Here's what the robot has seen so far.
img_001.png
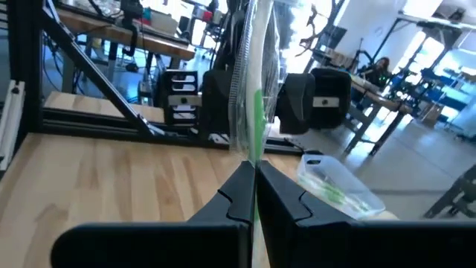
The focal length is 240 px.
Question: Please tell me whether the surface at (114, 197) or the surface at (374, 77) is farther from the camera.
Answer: surface at (374, 77)

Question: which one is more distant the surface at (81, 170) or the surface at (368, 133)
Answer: surface at (368, 133)

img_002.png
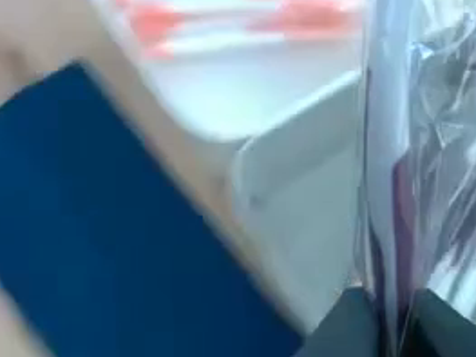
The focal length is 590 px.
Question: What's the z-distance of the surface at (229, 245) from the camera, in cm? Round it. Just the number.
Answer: 31

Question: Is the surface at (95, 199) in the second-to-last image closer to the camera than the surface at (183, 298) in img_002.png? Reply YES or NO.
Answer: NO

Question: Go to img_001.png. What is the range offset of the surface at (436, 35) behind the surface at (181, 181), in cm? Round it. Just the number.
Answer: 378

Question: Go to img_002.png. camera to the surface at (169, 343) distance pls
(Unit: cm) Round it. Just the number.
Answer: 29

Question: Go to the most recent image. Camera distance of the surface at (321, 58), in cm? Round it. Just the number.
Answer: 33

